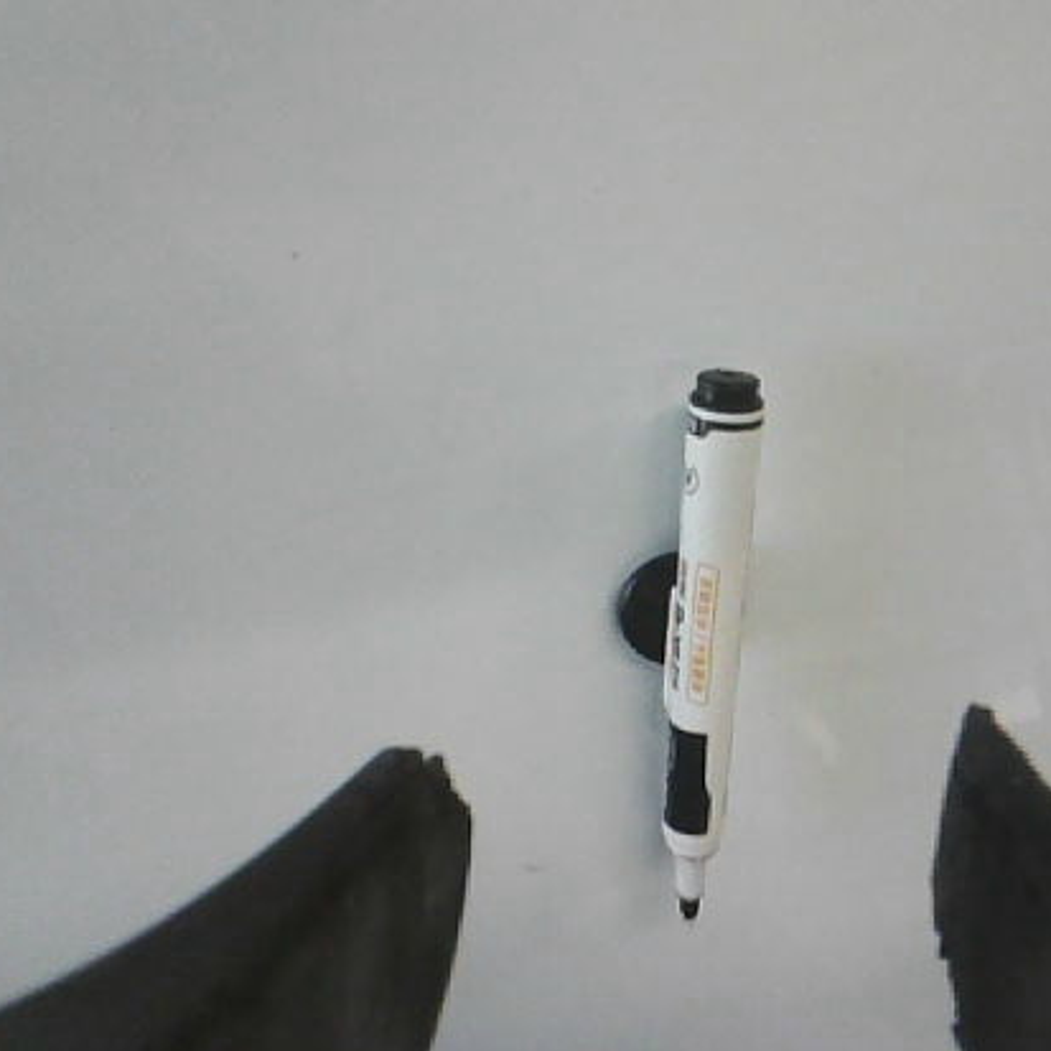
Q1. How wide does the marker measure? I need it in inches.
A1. 0.6 inches

